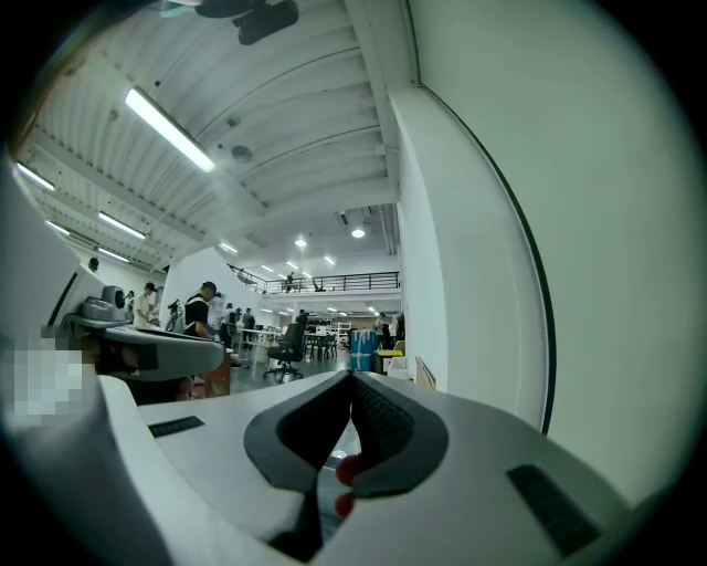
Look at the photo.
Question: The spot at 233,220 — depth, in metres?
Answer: 2.429 metres

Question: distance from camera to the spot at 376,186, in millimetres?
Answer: 1895 millimetres

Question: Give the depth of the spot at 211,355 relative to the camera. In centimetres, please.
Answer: 11.7 centimetres

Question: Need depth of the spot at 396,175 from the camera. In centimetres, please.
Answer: 169.4 centimetres

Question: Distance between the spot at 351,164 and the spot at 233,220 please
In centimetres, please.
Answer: 223.3 centimetres

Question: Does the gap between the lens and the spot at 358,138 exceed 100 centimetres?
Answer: Yes

